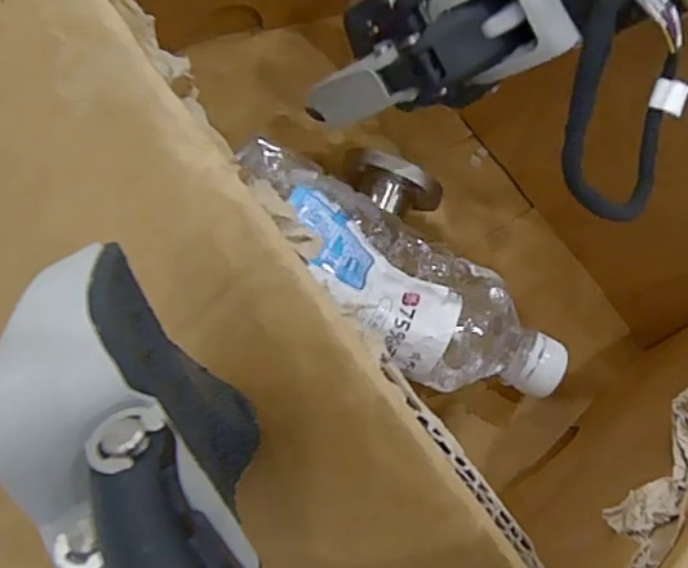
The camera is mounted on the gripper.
Is pixel (289, 523) at a shallower depth than pixel (13, 464)?
=> No
distance pixel (444, 567) and pixel (469, 142)
[millimetres] Just the number.
=> 300
For this photo, is pixel (98, 60) or pixel (220, 0) closer to the camera?
=> pixel (98, 60)
